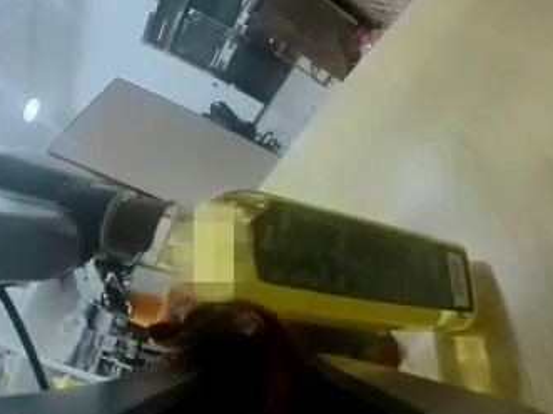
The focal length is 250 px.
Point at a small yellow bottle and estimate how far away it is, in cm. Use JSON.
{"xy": [319, 266], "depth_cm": 11.1}
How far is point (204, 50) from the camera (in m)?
4.24
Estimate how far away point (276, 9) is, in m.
1.29
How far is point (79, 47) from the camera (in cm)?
365.0
